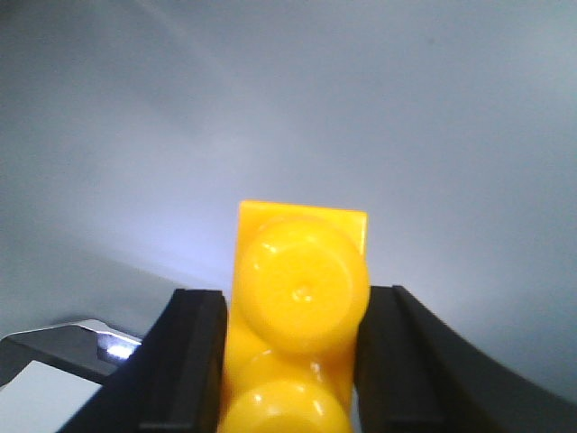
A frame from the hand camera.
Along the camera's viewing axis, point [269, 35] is 1.153m out.
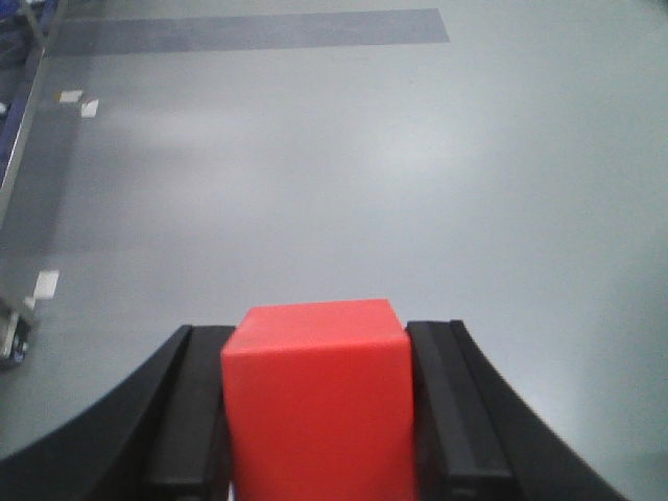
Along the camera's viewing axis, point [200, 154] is 1.517m out.
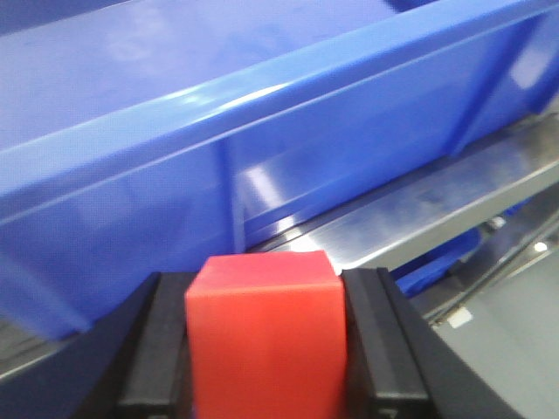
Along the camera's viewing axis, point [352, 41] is 0.178m out.
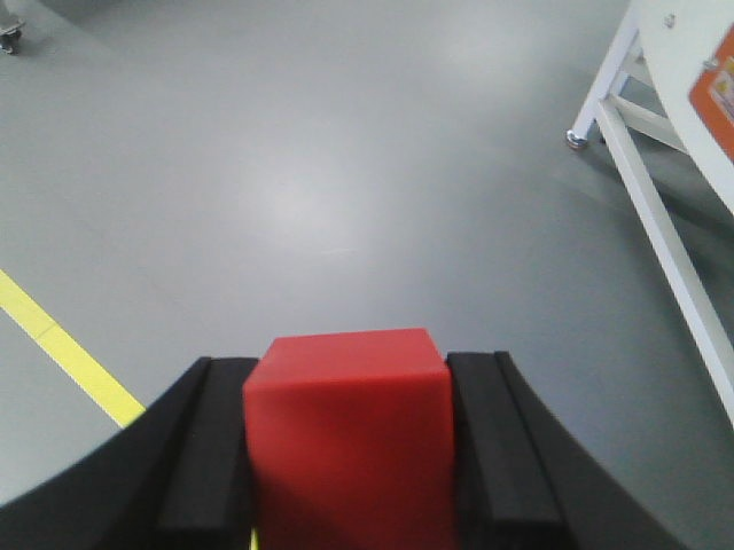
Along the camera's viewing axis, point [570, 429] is 1.126m out.
